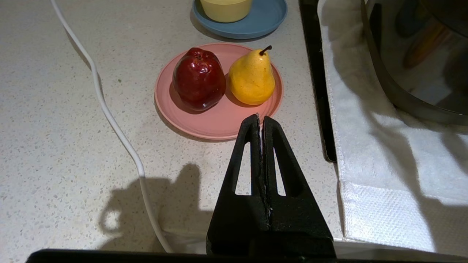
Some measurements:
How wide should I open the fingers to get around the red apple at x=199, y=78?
Approx. 7.1 cm.

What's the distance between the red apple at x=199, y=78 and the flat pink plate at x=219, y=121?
Approx. 7.2 cm.

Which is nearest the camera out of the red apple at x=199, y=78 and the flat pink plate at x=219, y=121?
The red apple.

